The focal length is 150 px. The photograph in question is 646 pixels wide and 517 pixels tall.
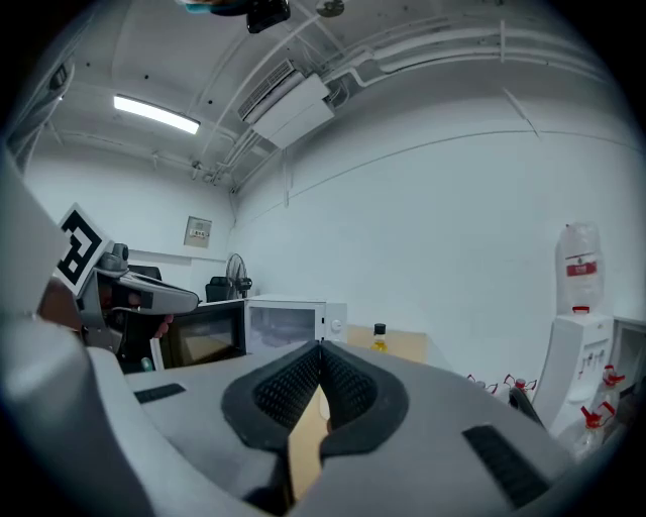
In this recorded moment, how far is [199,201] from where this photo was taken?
2.24 meters

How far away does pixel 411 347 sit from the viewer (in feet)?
2.03

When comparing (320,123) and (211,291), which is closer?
(320,123)

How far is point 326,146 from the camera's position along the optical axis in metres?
1.55

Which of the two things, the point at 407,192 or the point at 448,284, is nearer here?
the point at 448,284

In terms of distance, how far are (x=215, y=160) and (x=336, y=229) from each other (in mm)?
2593

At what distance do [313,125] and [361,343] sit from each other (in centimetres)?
212.7

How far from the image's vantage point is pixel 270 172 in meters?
2.25

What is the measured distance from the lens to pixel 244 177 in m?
2.55

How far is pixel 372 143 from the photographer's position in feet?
3.89

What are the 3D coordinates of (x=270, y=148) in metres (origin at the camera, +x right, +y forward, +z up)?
(-0.860, 2.065, 1.830)

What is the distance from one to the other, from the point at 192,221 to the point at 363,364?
127.00 inches

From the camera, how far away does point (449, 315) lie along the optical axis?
73.3cm

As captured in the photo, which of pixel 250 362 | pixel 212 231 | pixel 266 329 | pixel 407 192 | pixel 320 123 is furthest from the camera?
pixel 212 231

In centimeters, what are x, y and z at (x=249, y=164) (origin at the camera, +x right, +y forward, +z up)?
(-130.8, 229.5, 174.7)

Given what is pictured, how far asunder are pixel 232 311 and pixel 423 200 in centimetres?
125.9

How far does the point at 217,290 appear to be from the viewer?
7.463ft

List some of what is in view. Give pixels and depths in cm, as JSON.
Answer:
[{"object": "microwave", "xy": [288, 324], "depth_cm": 77.5}]
